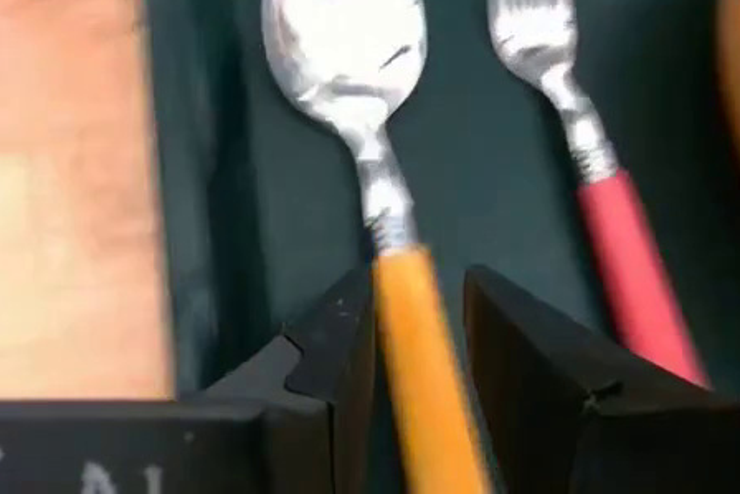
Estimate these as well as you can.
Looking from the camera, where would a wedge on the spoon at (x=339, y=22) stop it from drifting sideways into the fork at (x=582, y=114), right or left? right
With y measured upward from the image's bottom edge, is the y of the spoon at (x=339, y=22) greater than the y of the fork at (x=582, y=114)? yes
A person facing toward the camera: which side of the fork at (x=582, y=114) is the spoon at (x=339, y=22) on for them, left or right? right
